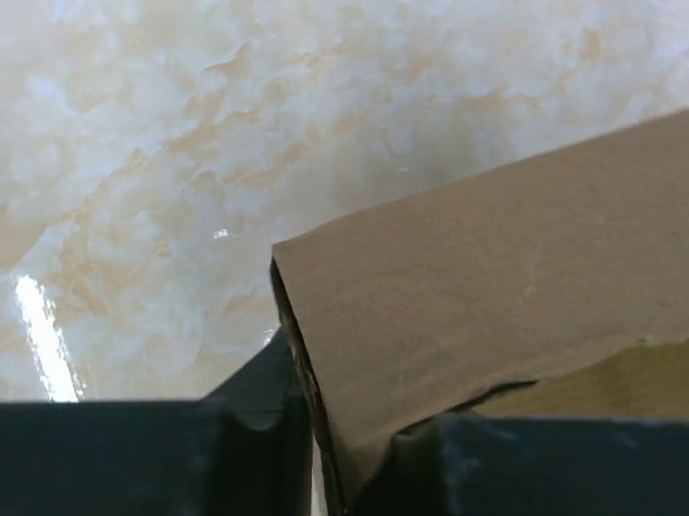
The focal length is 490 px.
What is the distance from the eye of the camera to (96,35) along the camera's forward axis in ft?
0.799

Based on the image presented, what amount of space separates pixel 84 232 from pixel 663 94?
35.5cm

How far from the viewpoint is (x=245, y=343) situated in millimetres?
271

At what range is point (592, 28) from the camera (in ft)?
0.985

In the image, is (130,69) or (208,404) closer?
(208,404)

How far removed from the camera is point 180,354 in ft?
0.867

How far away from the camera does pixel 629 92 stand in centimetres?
30.9

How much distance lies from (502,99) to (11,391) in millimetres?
315

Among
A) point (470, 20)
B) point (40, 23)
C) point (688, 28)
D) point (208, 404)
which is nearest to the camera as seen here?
point (208, 404)

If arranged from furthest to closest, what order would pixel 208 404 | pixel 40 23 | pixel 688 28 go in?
pixel 688 28 > pixel 40 23 > pixel 208 404

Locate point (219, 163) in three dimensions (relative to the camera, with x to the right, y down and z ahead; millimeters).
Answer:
(-67, -50, 261)

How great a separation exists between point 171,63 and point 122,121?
40 millimetres

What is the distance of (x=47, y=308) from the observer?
24.8cm

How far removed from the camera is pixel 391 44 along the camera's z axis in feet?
0.903

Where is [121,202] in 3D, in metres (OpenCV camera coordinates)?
(-0.117, -0.029, 0.252)

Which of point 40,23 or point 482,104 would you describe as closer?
point 40,23

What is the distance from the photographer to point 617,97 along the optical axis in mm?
307

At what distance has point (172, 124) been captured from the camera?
25.4cm

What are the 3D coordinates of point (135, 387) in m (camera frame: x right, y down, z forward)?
(-0.113, 0.070, 0.261)

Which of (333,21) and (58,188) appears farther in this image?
(333,21)

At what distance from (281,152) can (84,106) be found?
4.03 inches

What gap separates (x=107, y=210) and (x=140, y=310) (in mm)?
55

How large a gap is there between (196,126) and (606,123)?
247 millimetres
